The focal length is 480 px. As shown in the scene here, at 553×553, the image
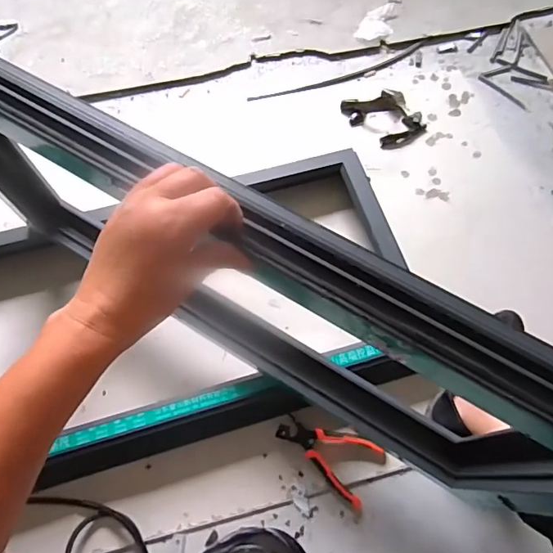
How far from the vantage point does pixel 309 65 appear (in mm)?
1168

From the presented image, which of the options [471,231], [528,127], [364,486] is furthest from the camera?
[528,127]

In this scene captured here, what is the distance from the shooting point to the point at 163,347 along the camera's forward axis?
87.6 cm

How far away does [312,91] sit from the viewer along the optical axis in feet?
3.75

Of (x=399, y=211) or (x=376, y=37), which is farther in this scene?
(x=376, y=37)

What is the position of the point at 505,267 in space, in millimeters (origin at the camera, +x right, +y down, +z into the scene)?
(467, -21, 969)

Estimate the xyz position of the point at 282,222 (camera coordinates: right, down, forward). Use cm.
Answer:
(0.5, -4.5, 37.5)

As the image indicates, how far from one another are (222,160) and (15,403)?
0.88 meters

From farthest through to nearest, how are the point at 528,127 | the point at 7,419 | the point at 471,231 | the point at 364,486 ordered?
1. the point at 528,127
2. the point at 471,231
3. the point at 364,486
4. the point at 7,419

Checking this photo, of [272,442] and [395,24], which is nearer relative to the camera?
[272,442]

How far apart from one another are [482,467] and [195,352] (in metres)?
0.49

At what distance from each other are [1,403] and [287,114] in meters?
0.98

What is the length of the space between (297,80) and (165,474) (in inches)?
35.83

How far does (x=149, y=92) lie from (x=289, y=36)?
0.40 m

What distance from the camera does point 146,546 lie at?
2.475 ft

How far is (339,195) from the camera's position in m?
0.99

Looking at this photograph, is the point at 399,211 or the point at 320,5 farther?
the point at 320,5

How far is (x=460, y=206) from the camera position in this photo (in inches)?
40.37

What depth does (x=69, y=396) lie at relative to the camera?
0.29 metres

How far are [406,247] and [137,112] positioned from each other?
0.70m

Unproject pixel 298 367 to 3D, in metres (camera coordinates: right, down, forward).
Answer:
(0.035, 0.141, 0.777)

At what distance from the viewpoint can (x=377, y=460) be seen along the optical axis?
80.1cm

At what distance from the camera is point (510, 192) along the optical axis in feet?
3.36
